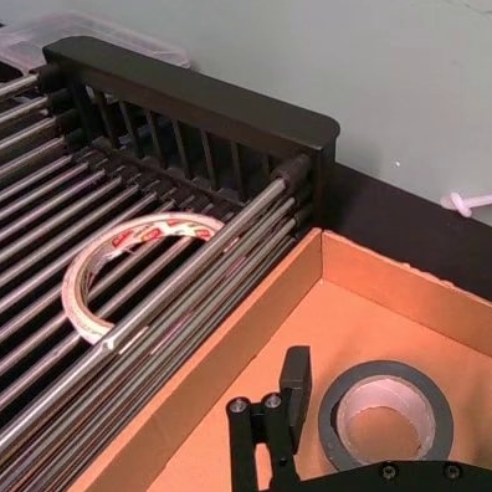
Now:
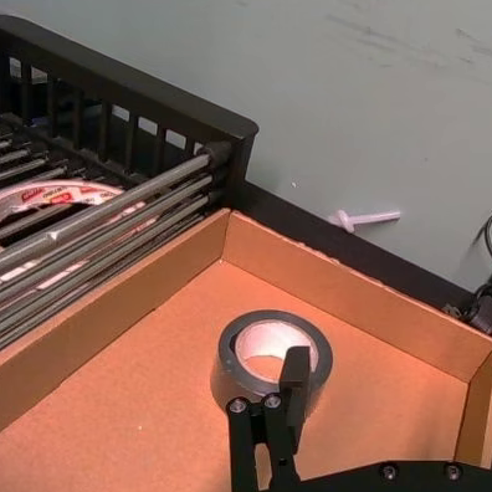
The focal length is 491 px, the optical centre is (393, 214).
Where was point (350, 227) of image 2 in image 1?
[467, 212]
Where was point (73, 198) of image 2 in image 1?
[163, 232]
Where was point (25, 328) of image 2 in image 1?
[110, 434]
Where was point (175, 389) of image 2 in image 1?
hidden
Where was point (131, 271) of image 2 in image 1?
[215, 338]
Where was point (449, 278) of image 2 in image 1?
out of view
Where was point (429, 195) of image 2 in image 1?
out of view
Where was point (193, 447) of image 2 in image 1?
out of view
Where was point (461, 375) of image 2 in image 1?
out of view
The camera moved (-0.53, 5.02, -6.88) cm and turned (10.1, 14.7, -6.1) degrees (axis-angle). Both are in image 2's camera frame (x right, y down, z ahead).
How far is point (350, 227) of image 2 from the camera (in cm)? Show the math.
Match in image 1: (467, 212)
Lens distortion: small
Without the rotation = (467, 212) rotated by (-10.1, -14.7, 6.1) degrees = (335, 301)
Shift in y = 301 - 227 = 74 px
Pixels from centre = 301 - 214 = 87 px
Depth = (focal length * move down - pixels from centre * move ahead) / shift = (491 * 5.02 - 87 * (-6.88)) / 74 = (2464.82 - (-598.56)) / 74 = 3063.38 / 74 = 41.4 cm
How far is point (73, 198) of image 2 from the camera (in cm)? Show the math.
Match in image 1: (163, 232)
Lens distortion: small
Without the rotation = (163, 232) rotated by (-10.1, -14.7, 6.1) degrees = (-29, 294)
Shift in x = -29 - 73 = -102 px
Pixels from centre = -29 - 393 = -422 px
Depth = (focal length * move right - pixels from centre * move ahead) / shift = (491 * (-0.53) - (-422) * (-6.88)) / (-102) = (-260.23 - 2903.36) / (-102) = -3163.59 / (-102) = 31.0 cm
